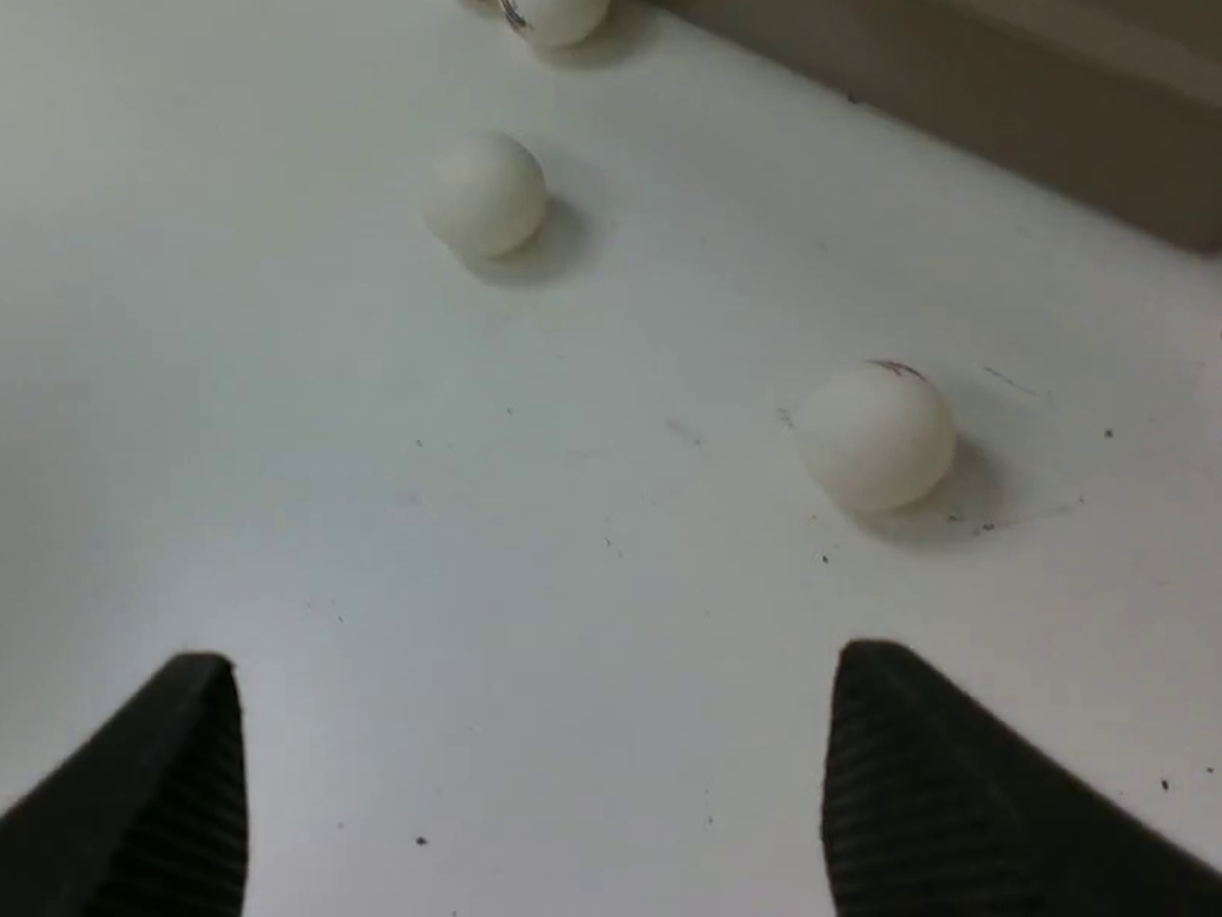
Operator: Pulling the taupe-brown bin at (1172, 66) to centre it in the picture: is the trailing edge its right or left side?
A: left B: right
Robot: B
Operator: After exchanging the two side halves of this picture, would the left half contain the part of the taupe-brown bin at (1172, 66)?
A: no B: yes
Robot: B
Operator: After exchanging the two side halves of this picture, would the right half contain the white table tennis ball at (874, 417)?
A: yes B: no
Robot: B
